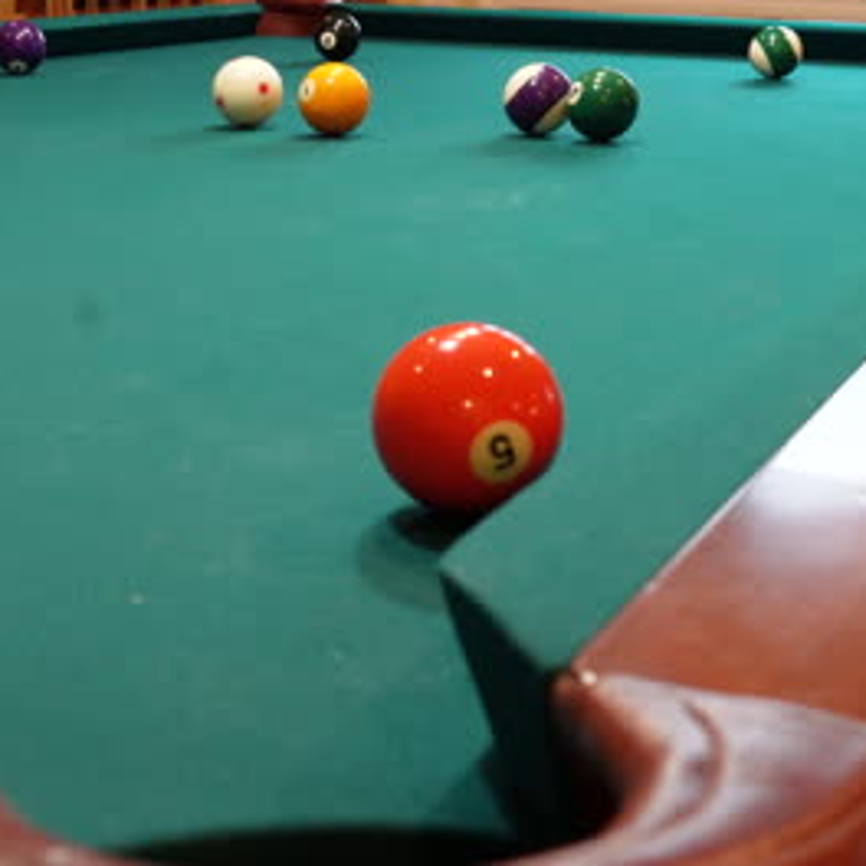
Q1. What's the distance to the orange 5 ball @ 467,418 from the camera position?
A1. The depth is 79.4 centimeters.

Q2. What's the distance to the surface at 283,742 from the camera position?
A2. The depth is 64.0 centimeters.

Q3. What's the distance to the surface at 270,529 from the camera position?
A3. The depth is 77.5 centimeters.

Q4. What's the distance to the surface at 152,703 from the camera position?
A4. The depth is 66.2 centimeters.

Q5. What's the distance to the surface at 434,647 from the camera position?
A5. The depth is 69.5 centimeters.

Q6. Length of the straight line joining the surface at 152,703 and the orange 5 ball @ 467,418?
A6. Around 17.4 centimeters.

